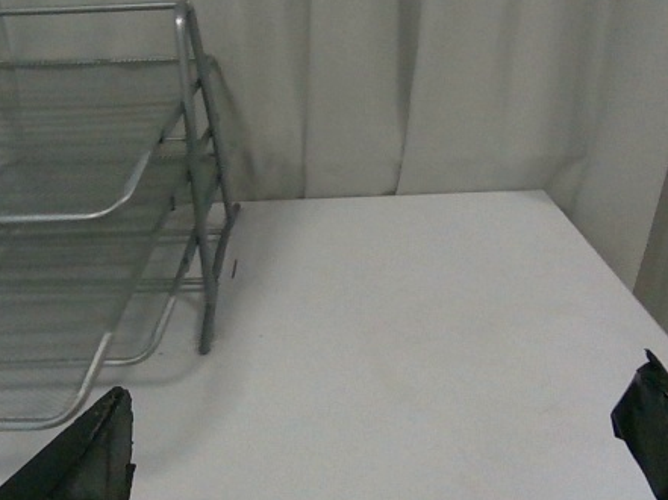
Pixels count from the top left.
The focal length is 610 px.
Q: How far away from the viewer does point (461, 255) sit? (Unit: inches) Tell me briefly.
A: The distance from the camera to point (461, 255) is 25.8 in.
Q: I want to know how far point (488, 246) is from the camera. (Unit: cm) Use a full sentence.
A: In this image, the depth of point (488, 246) is roughly 67.0 cm.
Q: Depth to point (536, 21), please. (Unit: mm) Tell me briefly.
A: Along the camera's viewing axis, point (536, 21) is 659 mm out.
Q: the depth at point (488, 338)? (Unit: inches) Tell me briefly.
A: Point (488, 338) appears at a camera distance of 21.0 in.
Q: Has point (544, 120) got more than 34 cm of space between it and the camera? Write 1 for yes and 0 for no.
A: 1
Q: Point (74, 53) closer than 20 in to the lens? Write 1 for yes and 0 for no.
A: 0
